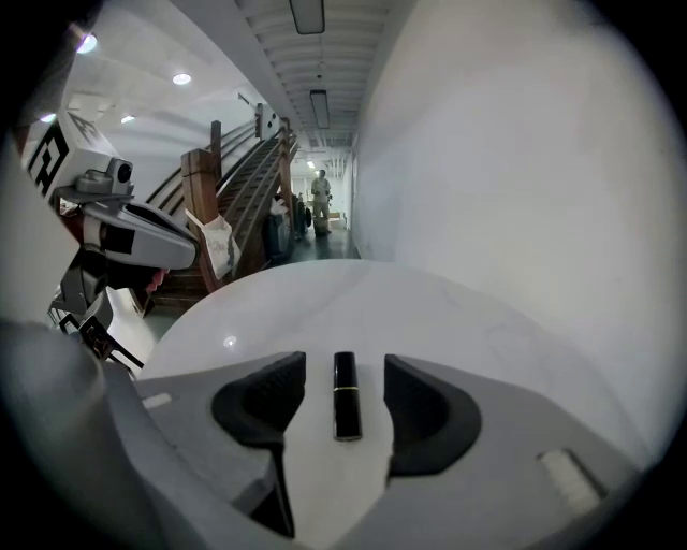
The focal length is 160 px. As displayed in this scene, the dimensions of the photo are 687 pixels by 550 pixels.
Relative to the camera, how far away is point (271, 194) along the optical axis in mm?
2177

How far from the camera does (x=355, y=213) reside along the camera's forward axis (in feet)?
9.214

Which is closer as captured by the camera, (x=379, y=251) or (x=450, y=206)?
(x=450, y=206)

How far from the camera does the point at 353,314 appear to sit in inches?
8.85

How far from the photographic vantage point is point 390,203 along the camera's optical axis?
1.055 meters

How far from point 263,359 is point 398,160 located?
1.120 m

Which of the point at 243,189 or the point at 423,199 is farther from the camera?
the point at 243,189

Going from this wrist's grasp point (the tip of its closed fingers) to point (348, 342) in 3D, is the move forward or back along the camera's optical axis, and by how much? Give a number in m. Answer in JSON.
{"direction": "forward", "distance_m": 0.073}

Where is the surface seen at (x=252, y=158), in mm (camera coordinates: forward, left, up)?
(1513, 1075, 1353)

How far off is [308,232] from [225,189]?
294.1 centimetres

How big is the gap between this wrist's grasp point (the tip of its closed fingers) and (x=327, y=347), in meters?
0.073

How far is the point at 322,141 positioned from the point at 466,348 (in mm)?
4383

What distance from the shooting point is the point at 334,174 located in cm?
371.1

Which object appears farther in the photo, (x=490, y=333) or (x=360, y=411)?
(x=490, y=333)

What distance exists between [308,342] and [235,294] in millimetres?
185

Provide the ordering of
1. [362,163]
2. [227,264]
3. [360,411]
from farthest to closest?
[362,163], [227,264], [360,411]

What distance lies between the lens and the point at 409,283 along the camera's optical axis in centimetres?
30.3

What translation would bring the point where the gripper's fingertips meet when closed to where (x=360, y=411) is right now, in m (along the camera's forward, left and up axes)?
(-0.006, -0.019, -0.052)

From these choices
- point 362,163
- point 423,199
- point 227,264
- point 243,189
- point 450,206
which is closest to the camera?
point 450,206

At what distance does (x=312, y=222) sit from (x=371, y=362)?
390.2cm

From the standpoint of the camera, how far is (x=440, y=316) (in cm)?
21.4

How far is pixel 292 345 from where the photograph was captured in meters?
0.174

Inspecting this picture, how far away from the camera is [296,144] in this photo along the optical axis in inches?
118.40

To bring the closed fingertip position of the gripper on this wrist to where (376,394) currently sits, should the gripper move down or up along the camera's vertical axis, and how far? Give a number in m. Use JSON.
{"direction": "down", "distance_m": 0.055}

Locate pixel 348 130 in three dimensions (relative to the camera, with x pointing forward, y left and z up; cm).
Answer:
(274.5, -7.8, 300.5)

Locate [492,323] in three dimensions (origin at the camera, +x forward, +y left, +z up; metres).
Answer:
(0.188, -0.221, -0.075)

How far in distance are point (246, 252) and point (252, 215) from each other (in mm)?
477
